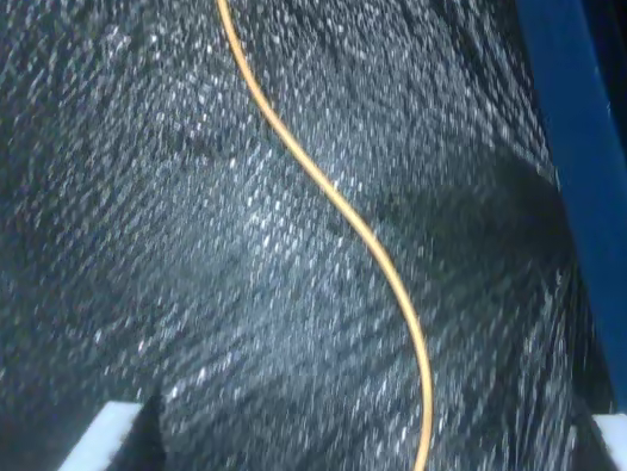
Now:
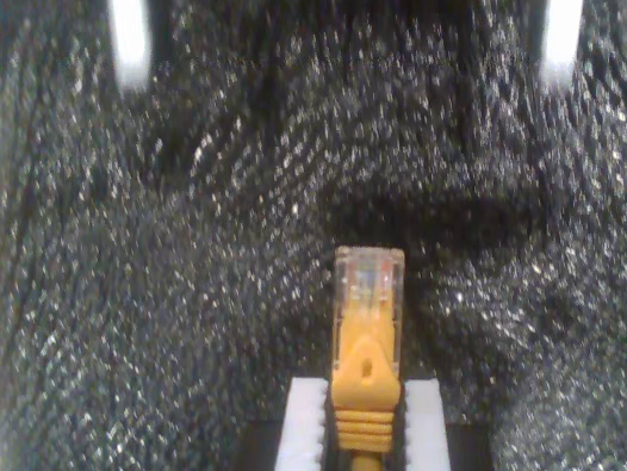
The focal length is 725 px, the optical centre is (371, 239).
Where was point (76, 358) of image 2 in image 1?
out of view
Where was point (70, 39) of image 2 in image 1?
out of view
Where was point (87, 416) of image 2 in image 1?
out of view
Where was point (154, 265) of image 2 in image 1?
out of view
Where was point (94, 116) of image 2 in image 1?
out of view
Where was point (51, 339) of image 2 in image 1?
out of view
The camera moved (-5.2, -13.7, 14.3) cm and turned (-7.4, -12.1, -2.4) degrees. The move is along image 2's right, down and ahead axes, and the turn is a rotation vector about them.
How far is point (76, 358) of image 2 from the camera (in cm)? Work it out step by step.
Same point in image 1: out of view, so can't triangulate
Estimated depth ≈ 38.7 cm
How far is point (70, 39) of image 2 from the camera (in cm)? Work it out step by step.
Same point in image 1: out of view, so can't triangulate
Estimated depth ≈ 40.4 cm
